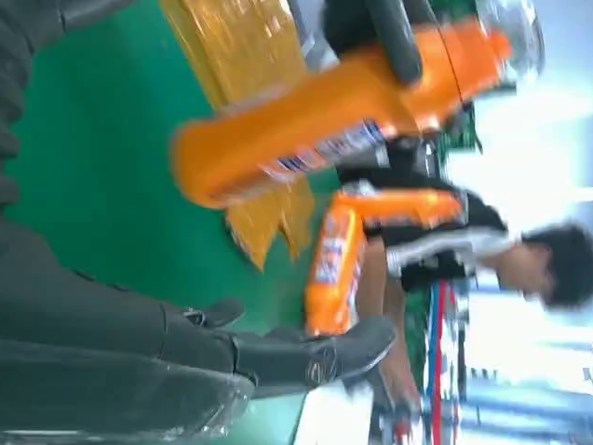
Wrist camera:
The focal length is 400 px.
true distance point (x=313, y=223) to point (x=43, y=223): 24.4 in
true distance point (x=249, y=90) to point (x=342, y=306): 16.6 in
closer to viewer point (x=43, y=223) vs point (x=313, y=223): point (x=43, y=223)
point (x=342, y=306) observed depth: 29.9 in
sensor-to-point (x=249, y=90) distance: 22.7 in
